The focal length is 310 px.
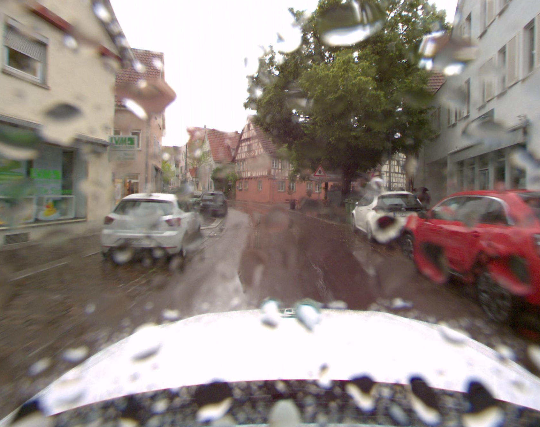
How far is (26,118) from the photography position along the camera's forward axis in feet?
25.5

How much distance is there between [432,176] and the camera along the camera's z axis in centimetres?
1786

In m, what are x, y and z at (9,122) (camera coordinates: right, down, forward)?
(-5.85, -2.04, 7.23)

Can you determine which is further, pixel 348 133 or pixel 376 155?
pixel 376 155

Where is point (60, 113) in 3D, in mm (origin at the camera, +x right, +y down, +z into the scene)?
(-5762, -2762, 8780)

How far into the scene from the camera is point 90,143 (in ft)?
31.4

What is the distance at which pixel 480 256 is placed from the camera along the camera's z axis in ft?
12.0

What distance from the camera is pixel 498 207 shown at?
11.1ft

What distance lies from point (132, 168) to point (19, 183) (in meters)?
12.3

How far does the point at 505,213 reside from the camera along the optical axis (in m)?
3.36

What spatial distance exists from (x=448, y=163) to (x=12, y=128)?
51.7ft

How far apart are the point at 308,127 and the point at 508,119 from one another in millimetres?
17433

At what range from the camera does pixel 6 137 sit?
7.70m

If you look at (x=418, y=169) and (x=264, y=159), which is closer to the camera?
(x=418, y=169)

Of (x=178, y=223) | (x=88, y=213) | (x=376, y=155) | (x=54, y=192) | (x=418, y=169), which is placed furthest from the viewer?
(x=418, y=169)

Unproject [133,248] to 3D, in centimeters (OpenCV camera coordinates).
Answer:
(-272, 67, 649)

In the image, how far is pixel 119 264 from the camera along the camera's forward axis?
21.2 feet

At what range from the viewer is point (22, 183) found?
8342 mm

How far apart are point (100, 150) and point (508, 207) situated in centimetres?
1056

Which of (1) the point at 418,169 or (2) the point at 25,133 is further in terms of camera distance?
(1) the point at 418,169

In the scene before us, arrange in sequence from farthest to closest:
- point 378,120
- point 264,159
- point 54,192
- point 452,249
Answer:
point 264,159 > point 378,120 > point 54,192 > point 452,249

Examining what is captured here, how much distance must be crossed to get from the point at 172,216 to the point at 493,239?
18.8 feet

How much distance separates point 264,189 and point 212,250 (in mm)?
28765
